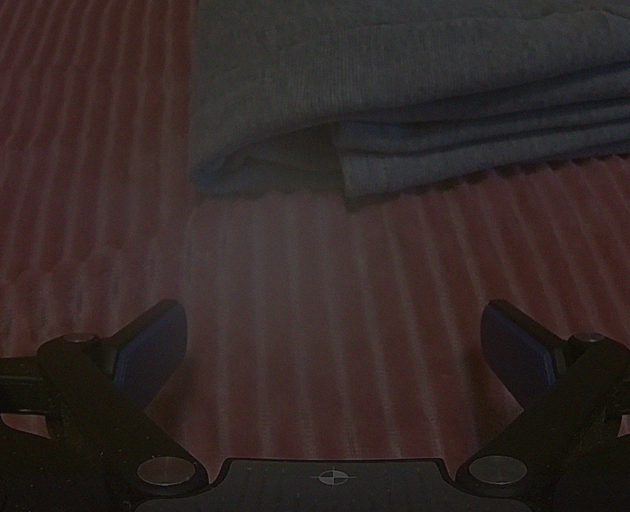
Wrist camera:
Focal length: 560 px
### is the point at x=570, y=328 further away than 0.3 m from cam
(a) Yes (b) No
b

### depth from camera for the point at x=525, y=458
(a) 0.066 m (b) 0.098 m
a

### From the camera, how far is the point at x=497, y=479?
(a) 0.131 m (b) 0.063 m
b

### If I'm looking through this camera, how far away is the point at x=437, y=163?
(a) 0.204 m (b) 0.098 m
a

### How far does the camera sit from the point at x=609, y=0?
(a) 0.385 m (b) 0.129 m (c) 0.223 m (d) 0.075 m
c

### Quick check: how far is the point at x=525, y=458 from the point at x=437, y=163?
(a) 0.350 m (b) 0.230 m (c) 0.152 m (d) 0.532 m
c

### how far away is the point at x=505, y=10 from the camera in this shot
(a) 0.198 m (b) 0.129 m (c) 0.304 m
a

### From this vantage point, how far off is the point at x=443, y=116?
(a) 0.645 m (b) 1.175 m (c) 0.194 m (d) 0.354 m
c

